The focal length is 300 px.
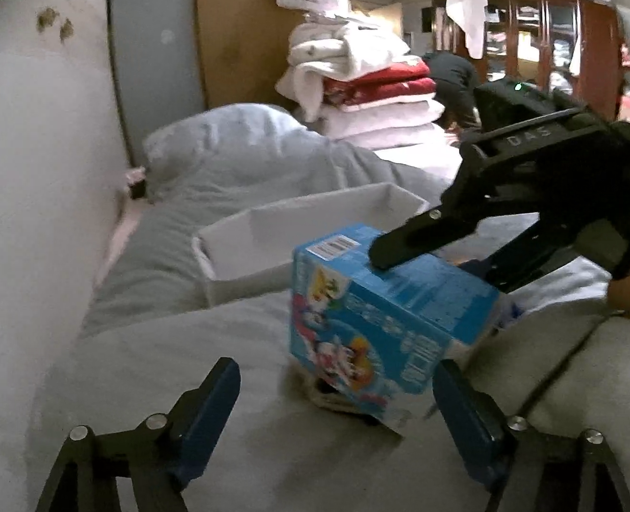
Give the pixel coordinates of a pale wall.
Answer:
(18, 196)

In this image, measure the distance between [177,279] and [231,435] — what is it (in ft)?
0.903

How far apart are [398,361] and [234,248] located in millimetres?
314

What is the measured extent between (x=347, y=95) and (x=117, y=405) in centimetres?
116.2

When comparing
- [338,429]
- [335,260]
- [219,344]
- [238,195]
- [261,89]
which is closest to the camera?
[335,260]

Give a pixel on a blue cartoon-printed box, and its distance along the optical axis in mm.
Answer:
(388, 321), 125 mm

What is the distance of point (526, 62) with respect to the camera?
1.848 m

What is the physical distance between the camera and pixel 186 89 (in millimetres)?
1176

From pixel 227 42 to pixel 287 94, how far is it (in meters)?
0.435

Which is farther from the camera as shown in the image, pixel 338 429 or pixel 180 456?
pixel 338 429

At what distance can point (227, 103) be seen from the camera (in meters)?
1.258

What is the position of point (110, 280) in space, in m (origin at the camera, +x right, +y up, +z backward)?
(-0.338, -0.032, -0.405)

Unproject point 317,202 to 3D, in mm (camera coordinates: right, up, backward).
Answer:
(4, 83, -456)

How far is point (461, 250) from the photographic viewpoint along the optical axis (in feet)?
1.064

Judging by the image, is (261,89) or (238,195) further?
(261,89)

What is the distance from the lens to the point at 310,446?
158 mm

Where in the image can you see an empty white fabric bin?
(309, 234)

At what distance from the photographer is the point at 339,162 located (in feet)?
2.170

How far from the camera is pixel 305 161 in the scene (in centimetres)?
66.9

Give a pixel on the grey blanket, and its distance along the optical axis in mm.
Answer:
(186, 350), 205 mm

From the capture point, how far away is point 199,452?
7.0 centimetres
